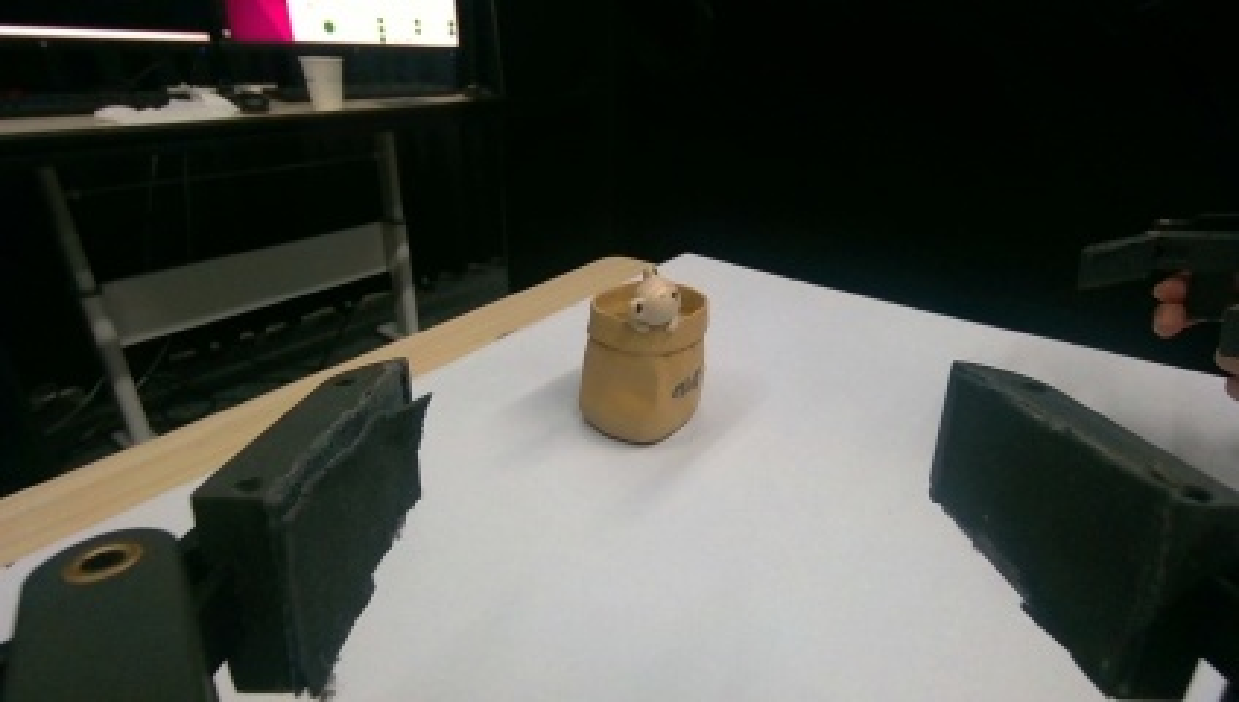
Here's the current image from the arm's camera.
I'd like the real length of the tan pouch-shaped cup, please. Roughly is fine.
103mm

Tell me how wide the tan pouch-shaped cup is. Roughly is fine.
72mm

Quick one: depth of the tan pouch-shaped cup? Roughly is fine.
367mm

